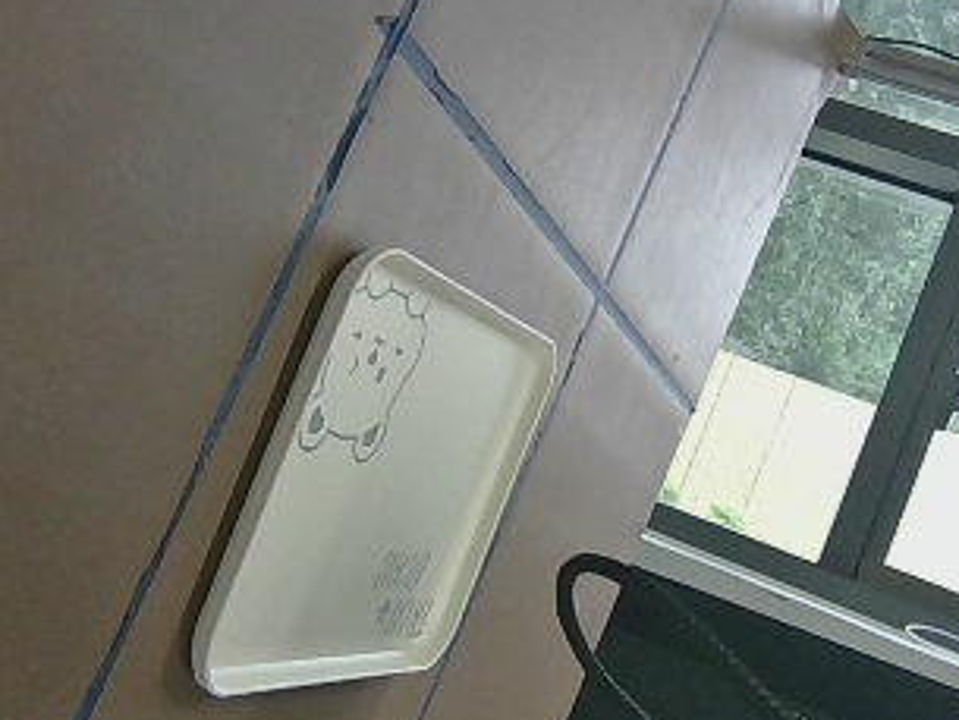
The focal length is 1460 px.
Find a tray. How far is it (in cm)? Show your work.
Pixel: (416, 397)
Edges: (303, 682), (461, 288)
Size in the image = √((461 - 303)² + (682 - 288)²) = 424 px
Real size ≈ 22.4 cm
Depth = focal length · real size / size in the image = 1460 · 22.4 / 424 = 77.1 cm
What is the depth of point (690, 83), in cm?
104.0
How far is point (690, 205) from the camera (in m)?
1.148
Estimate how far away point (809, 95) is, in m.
1.397
